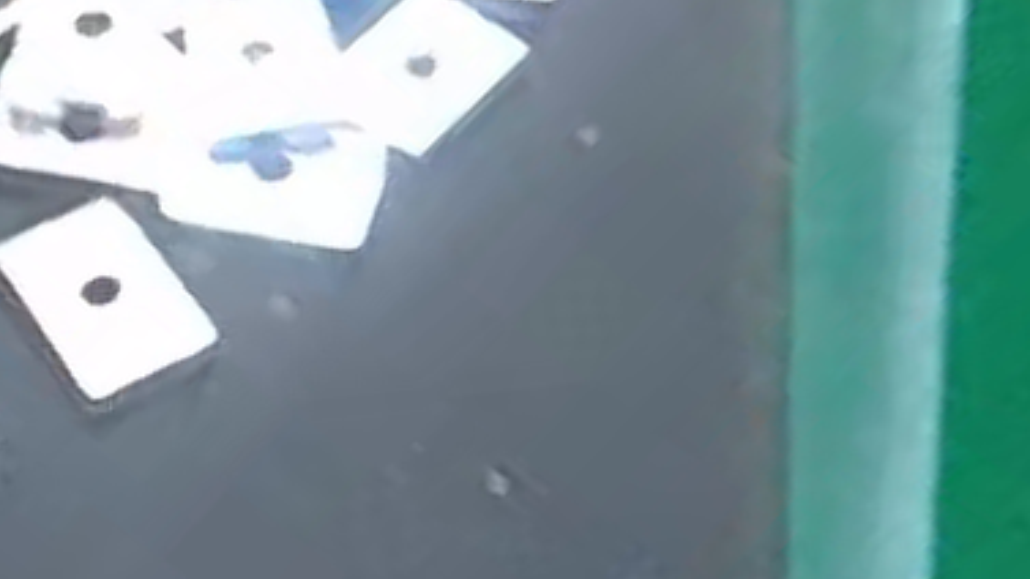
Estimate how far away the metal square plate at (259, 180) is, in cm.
26.3
